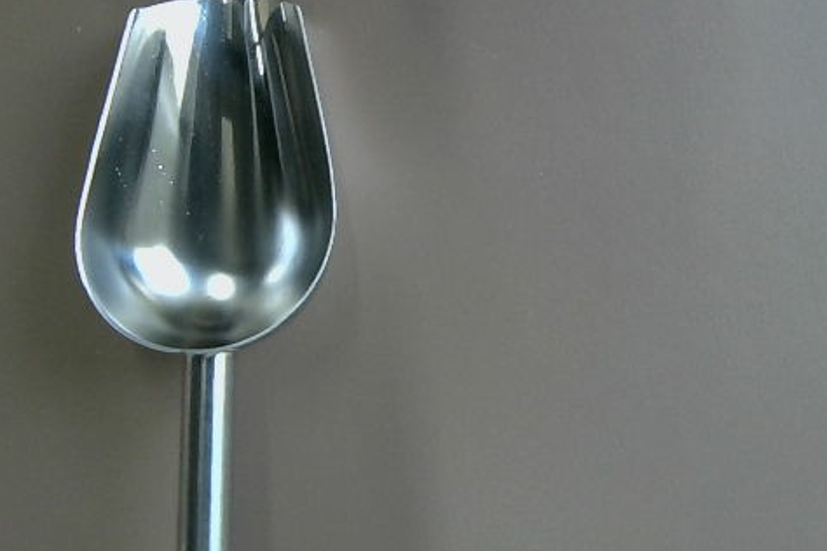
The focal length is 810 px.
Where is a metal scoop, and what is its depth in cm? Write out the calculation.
Position in the image: (208, 196)
Endpoints: (78, 266), (290, 316)
Size in the image = sqrt((290 - 78)**2 + (316 - 266)**2) = 218 px
True size ~ 8.3 cm
Distance = focal length * true size / size in the image = 810 * 8.3 / 218 = 30.8 cm
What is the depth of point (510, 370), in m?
0.326
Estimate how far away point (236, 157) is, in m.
0.317
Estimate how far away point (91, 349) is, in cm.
33.7
